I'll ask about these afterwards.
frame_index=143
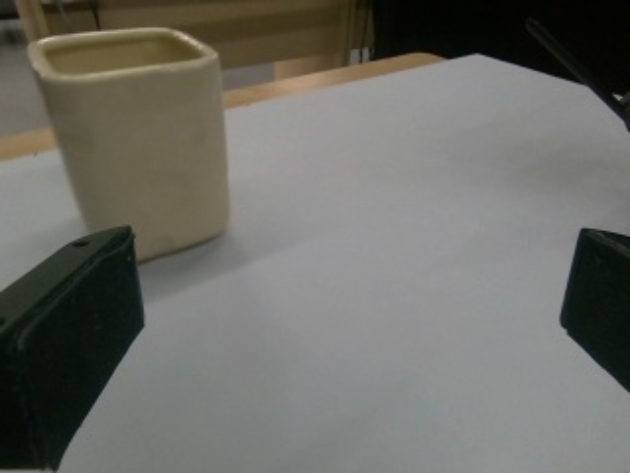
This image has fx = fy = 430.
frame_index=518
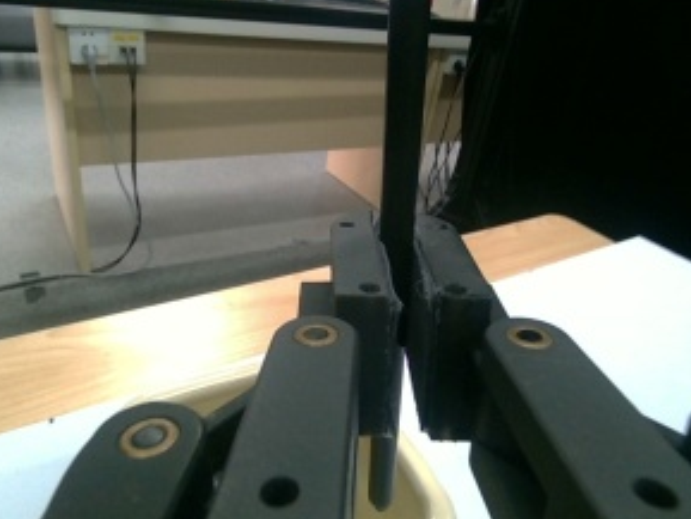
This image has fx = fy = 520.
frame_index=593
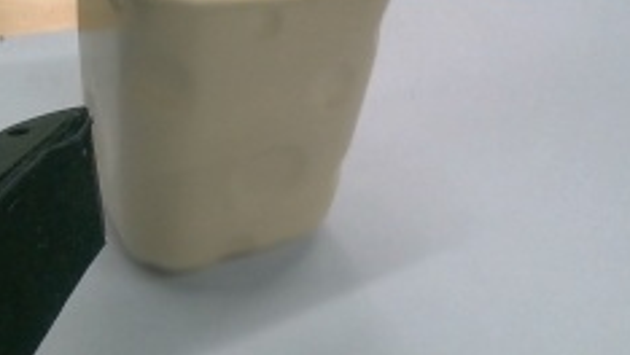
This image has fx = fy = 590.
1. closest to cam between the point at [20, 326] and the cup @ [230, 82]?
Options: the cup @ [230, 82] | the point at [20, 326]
the point at [20, 326]
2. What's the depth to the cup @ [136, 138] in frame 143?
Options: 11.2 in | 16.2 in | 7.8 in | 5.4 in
7.8 in
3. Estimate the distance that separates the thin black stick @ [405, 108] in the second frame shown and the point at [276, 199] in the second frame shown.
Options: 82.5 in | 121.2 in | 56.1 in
82.5 in
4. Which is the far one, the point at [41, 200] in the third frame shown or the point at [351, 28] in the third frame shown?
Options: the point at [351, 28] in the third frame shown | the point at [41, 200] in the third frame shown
the point at [351, 28] in the third frame shown
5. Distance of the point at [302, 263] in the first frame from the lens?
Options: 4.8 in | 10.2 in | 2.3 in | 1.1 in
10.2 in
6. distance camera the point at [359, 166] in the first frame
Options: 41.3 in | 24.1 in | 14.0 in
14.0 in
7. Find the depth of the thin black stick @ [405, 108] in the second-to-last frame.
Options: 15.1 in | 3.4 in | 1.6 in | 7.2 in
3.4 in
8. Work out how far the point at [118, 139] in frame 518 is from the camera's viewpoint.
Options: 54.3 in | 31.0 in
54.3 in
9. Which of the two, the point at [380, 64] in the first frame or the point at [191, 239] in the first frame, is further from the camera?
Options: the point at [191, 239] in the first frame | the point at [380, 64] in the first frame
the point at [380, 64] in the first frame
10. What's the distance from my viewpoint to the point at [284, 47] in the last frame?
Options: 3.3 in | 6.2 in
6.2 in
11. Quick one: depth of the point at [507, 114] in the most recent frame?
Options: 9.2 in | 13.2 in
13.2 in
